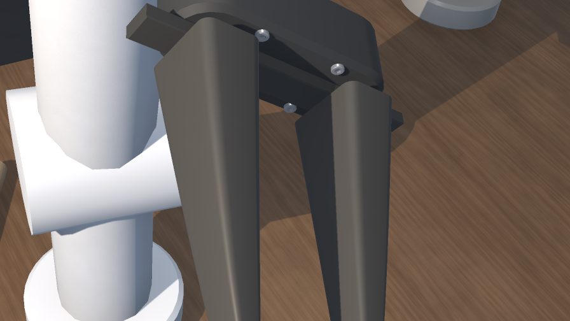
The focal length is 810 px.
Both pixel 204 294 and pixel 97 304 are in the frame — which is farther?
pixel 97 304

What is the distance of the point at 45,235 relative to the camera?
72.0cm

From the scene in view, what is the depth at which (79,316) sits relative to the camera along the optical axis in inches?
24.36

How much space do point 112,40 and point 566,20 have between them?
0.829 metres

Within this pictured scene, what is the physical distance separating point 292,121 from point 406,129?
0.125 metres

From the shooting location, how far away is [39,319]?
0.619 meters

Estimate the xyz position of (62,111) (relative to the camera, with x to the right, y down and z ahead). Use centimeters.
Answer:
(-12.5, -2.7, 45.8)

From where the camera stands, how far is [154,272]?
664 mm

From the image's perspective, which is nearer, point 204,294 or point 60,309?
point 204,294

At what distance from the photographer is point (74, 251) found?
1.852 feet

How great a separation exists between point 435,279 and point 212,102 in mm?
535

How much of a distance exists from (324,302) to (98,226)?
0.242 m

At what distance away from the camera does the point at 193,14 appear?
0.870 feet

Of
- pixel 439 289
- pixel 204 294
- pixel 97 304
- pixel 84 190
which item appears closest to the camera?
pixel 204 294

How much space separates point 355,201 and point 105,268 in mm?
346

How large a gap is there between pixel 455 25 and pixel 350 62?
0.769 m

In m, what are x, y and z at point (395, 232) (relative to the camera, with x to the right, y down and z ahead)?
(0.105, 0.069, 0.776)

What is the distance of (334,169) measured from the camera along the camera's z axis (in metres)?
0.283

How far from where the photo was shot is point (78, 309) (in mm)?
613

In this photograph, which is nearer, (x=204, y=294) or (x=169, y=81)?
(x=204, y=294)

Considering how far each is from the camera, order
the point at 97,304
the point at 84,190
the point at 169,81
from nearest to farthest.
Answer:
the point at 169,81 → the point at 84,190 → the point at 97,304

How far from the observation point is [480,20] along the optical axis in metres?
1.031

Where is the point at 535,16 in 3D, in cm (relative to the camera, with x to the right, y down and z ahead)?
(33.3, -19.1, 108.2)
